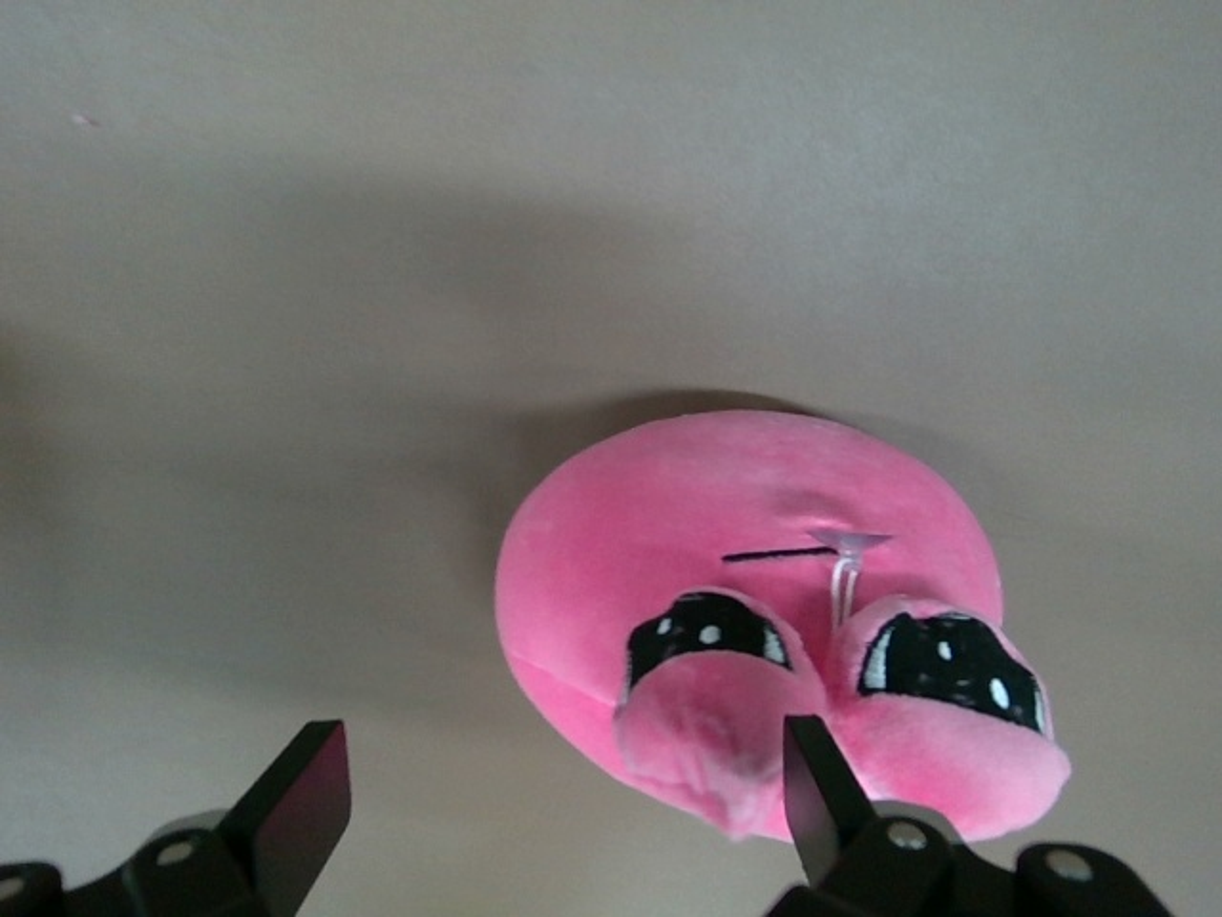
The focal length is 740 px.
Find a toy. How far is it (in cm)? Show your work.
Pixel: (715, 574)
Endpoints: (496, 621), (999, 626)
Size in pixels = sqrt((999 - 496)^2 + (626 - 621)^2) = 503 px
Physical size ≈ 16.1 cm
Distance from the camera = focal length * physical size / size in pixels = 740 * 16.1 / 503 = 23.7 cm
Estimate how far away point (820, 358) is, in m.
0.312
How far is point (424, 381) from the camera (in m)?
0.327
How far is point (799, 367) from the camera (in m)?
0.314
